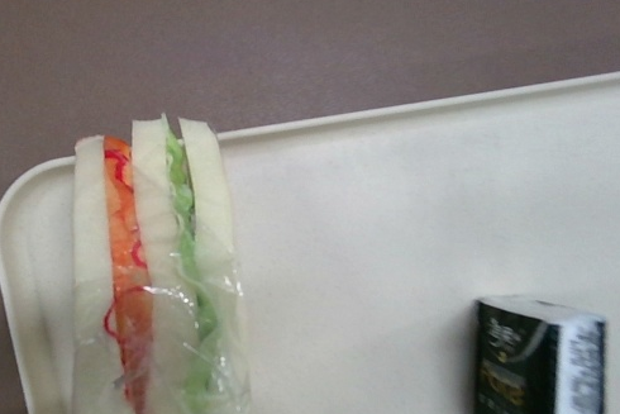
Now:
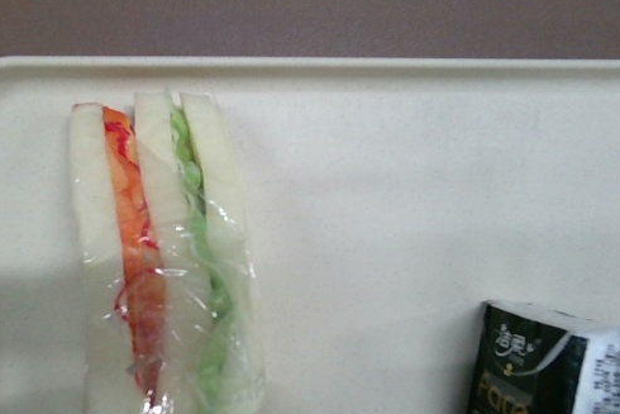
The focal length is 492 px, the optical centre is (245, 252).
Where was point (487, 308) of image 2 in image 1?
[479, 305]
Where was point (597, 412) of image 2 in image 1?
[578, 384]
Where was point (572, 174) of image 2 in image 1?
[535, 179]
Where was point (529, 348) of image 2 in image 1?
[516, 337]
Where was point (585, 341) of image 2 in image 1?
[558, 327]
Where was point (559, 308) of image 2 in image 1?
[541, 297]
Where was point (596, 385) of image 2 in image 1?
[573, 362]
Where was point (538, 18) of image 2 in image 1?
[485, 53]
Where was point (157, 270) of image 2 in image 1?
moved
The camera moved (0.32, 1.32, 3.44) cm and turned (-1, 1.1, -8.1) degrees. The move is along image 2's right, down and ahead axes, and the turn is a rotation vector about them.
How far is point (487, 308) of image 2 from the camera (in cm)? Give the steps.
In image 1: (479, 305)
Lens distortion: small
Without the rotation = (479, 305) rotated by (1, -1.1, 8.1) degrees = (458, 327)
Shift in x = 458 - 487 = -29 px
Pixels from centre = 458 - 245 = 213 px
Depth = (focal length * move right - pixels from centre * move ahead) / shift = (492 * 0.32 - 213 * 3.44) / (-29) = (157.44 - 732.72) / (-29) = -575.28 / (-29) = 19.8 cm
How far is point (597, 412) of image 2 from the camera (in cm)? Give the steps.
In image 1: (578, 384)
Lens distortion: small
Without the rotation = (578, 384) rotated by (1, -1.1, 8.1) degrees = (542, 417)
Shift in x = 542 - 597 = -55 px
Pixels from centre = 542 - 245 = 297 px
Depth = (focal length * move right - pixels from centre * move ahead) / shift = (492 * 0.32 - 297 * 3.44) / (-55) = (157.44 - 1021.68) / (-55) = -864.24 / (-55) = 15.7 cm
